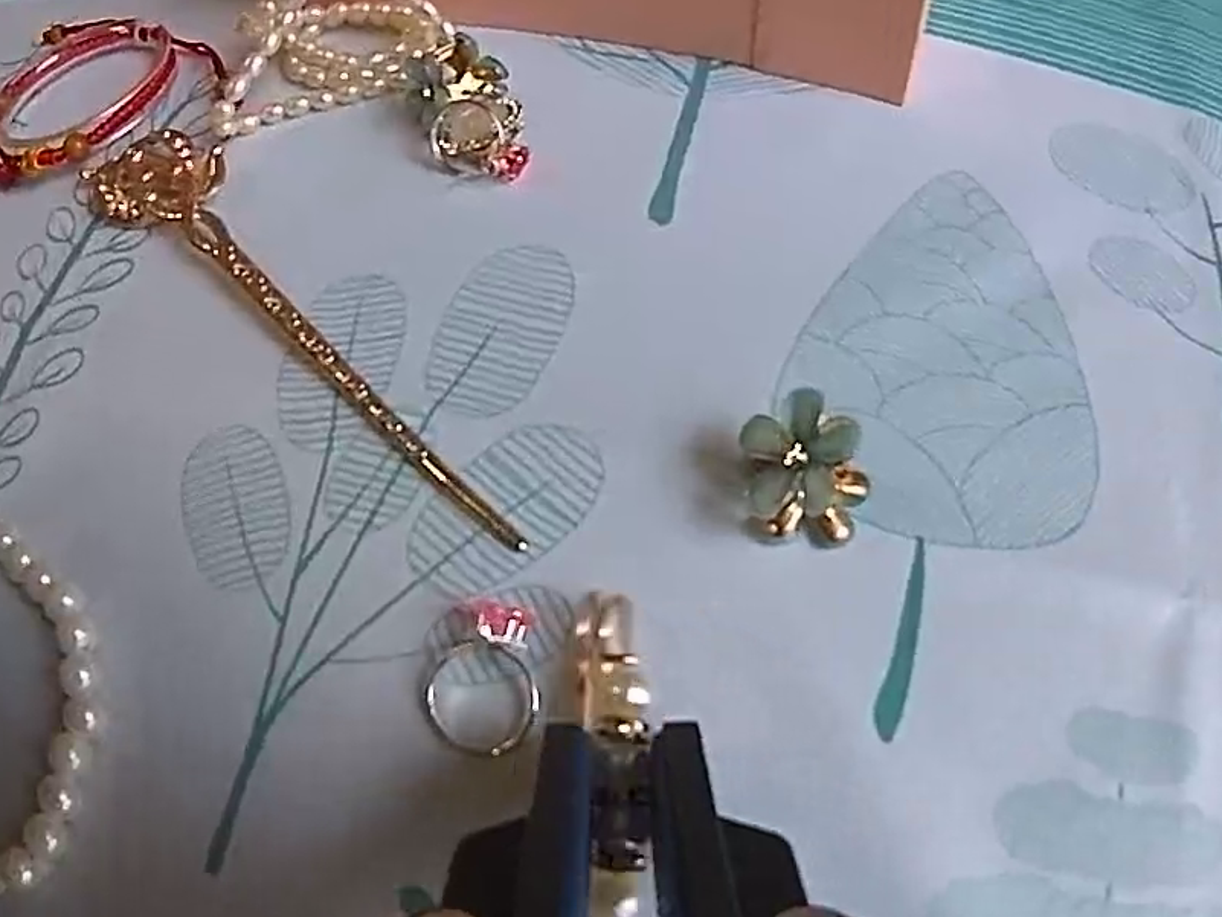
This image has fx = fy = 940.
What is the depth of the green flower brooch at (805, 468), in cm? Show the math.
True size ~ 1.7 cm
Edge pixels: (746, 477), (855, 461)
Size in the image = sqrt((855 - 746)**2 + (477 - 461)**2) = 110 px
Distance from the camera = focal length * true size / size in the image = 940 * 1.7 / 110 = 14.5 cm
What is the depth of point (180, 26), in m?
0.225
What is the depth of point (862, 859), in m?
0.123
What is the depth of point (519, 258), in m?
0.174
